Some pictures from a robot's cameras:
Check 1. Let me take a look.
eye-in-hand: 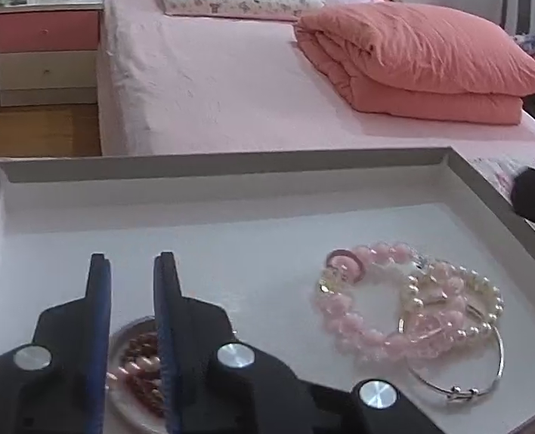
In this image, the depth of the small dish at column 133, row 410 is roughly 16.5 centimeters.
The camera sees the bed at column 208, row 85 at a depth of 114.0 centimeters.
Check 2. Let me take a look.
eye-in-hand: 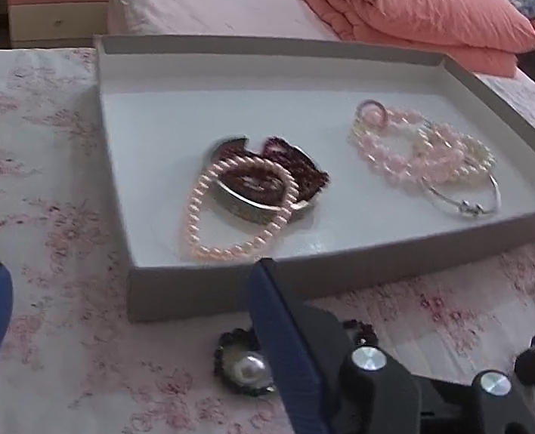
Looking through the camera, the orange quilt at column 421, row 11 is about 114.7 centimeters away.
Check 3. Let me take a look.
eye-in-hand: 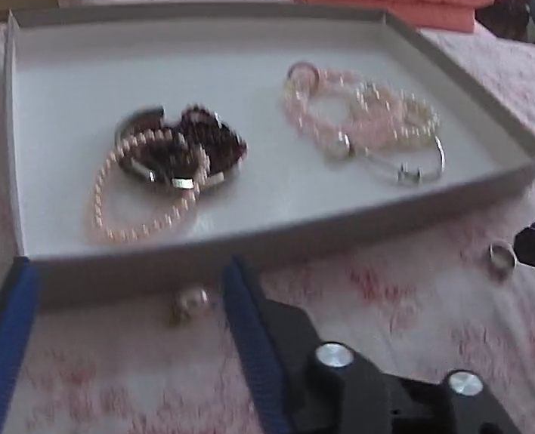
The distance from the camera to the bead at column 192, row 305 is 18.3 centimeters.
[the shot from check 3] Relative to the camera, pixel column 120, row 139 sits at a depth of 22.2 centimeters.
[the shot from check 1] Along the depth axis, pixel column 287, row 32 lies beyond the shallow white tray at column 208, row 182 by 132.2 centimeters.
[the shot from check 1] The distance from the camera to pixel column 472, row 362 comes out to 22.6 centimeters.
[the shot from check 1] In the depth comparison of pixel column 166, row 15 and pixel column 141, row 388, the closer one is pixel column 141, row 388.
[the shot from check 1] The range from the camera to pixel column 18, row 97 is 165.9 centimeters.
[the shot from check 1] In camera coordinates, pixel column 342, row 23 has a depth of 122.9 centimeters.
